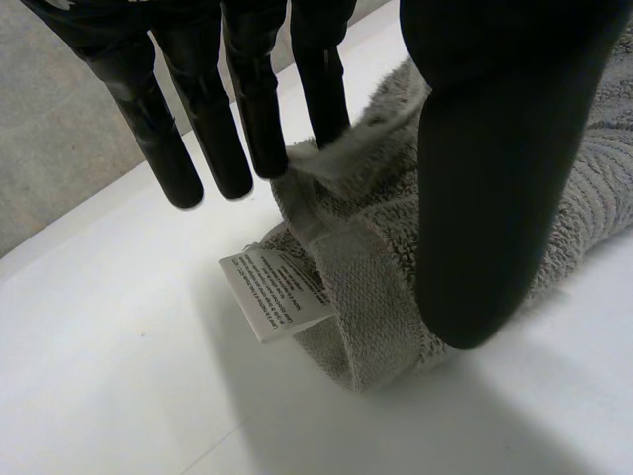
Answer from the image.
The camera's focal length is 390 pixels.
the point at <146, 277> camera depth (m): 0.284
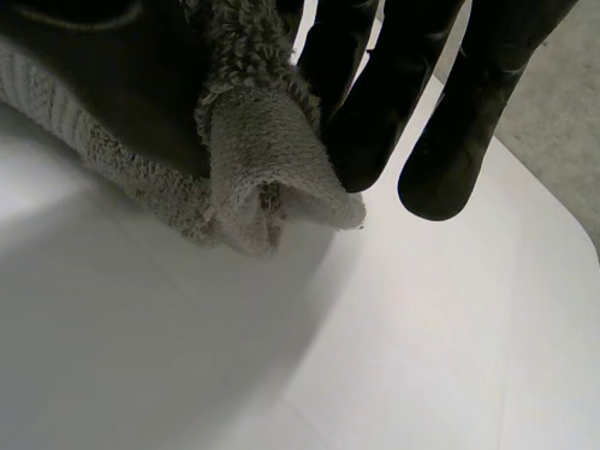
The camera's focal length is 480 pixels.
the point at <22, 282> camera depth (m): 0.128
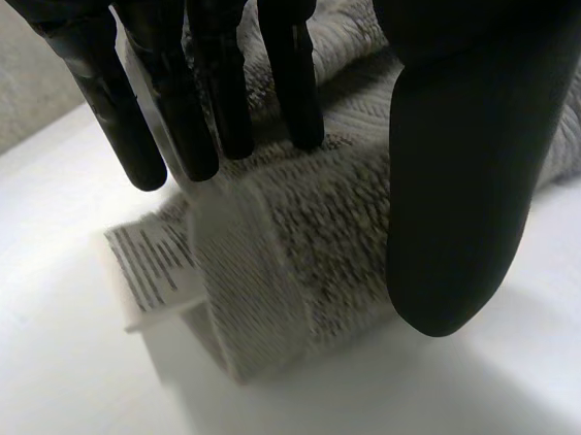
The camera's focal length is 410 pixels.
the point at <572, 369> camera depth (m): 0.111
